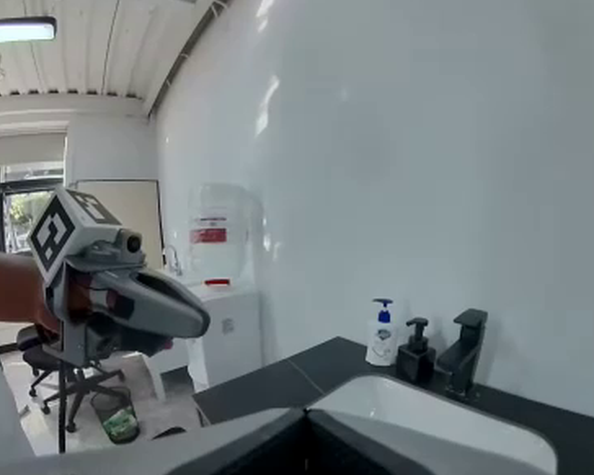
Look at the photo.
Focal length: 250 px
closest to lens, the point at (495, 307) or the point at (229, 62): the point at (495, 307)
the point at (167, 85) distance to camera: 2213 millimeters
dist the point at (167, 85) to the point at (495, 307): 2997 millimeters
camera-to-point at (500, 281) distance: 404 millimeters
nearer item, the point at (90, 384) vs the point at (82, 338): the point at (82, 338)
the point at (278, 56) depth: 919 millimeters
